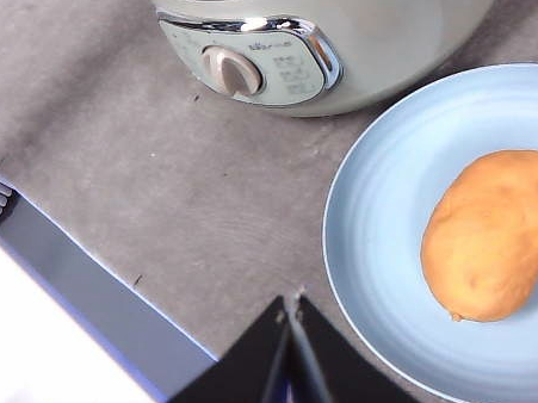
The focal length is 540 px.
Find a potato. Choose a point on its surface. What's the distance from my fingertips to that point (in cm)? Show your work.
Where the fingertips would meet: pixel (290, 309), depth ≈ 13.4 cm
Potato: pixel (494, 233), depth ≈ 25.6 cm
Ahead = object depth − fingertip depth = 25.6 − 13.4 = 12.2 cm
Right of the fingertips ≈ 9.7 cm
Down from the fingertips ≈ -1.3 cm
Distance = √(ahead² + right² + down²) = √(12.2² + 9.7² + (-1.3)²) = 15.6 cm
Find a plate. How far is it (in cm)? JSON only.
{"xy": [402, 172], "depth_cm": 34.9}
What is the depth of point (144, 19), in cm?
51.9
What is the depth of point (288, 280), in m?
0.352
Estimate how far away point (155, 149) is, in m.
0.445
